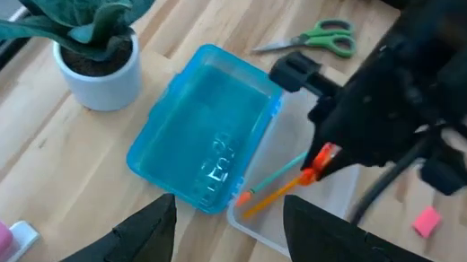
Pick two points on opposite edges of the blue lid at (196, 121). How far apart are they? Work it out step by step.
Physical size ≈ 14.3 cm
Endpoints: (158, 101), (253, 152)
Size in pixels = √((253 − 158)² + (152 − 101)²) = 108 px
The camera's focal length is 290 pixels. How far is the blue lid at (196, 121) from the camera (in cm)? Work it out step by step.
Depth = focal length × physical size / size in pixels = 290 × 14.3 / 108 = 38.4 cm
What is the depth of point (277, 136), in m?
0.415
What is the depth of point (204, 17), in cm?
46.6
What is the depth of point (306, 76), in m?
0.272
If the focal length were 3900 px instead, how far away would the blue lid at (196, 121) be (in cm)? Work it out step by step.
Depth = focal length × physical size / size in pixels = 3900 × 14.3 / 108 = 516.4 cm
